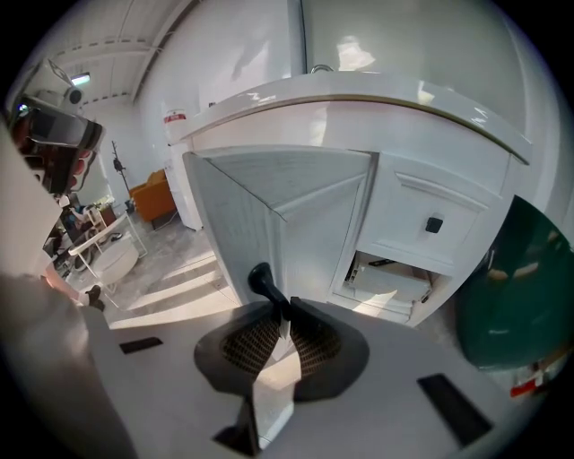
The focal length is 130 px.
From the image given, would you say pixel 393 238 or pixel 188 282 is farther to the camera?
pixel 188 282

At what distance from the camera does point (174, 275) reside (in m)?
0.74

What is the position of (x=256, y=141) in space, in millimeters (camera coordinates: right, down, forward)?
(-79, -224, 297)

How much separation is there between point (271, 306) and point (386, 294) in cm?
46.9

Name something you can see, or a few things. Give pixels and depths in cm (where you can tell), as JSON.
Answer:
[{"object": "cupboard", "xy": [386, 280], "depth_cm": 34.9}, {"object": "sink", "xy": [322, 68]}, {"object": "black handle", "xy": [262, 280]}]

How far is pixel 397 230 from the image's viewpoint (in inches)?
9.42

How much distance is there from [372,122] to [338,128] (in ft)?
0.20

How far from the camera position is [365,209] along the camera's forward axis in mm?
260

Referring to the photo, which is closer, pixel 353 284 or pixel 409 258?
pixel 409 258

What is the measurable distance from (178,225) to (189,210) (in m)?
0.43

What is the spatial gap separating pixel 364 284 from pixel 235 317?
0.44m

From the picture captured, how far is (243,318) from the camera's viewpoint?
7.3 centimetres

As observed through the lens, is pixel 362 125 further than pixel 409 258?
No

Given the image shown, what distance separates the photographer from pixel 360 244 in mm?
299

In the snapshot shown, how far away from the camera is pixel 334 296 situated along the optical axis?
1.577 ft

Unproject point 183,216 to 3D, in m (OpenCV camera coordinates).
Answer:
(-1.093, -0.154, 1.213)

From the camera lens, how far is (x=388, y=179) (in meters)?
0.21

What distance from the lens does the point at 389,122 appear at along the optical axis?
0.16 metres
